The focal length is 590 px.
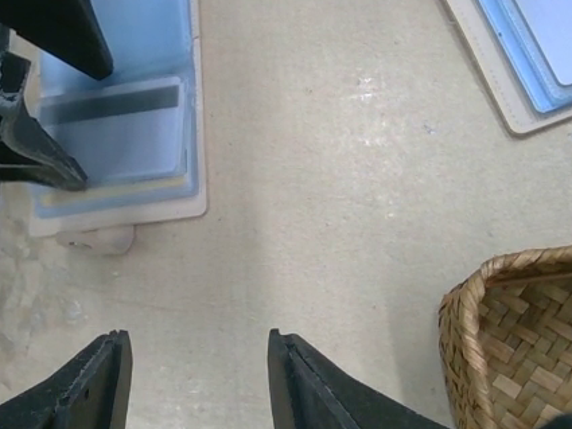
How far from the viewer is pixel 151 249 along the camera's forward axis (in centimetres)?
29.5

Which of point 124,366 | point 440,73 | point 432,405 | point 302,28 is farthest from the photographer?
point 302,28

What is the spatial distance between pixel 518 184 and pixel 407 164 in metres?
0.048

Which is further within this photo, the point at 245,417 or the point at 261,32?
the point at 261,32

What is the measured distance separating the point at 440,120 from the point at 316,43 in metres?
0.075

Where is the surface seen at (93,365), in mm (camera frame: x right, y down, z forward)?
(-37, 29, 109)

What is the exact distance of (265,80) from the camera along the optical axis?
12.11 inches

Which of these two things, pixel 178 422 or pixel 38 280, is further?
pixel 38 280

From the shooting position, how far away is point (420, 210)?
10.78 inches

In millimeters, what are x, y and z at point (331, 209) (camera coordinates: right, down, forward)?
(20, -2, 282)

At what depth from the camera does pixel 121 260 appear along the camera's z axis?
0.297 meters

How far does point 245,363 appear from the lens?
27.0 centimetres

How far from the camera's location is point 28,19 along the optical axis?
0.891 feet

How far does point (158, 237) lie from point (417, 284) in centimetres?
12.8

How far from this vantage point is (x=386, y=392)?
0.838ft

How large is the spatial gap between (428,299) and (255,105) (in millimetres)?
128

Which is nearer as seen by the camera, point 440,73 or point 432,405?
point 432,405

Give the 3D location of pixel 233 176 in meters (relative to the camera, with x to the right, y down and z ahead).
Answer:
(-0.028, -0.019, 0.297)

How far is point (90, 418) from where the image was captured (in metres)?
0.098

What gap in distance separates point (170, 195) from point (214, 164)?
2.8 centimetres

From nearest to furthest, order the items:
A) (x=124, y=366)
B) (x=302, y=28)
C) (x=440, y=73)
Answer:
(x=124, y=366) → (x=440, y=73) → (x=302, y=28)

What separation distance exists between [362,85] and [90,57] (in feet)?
0.461

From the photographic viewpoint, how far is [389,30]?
0.988ft
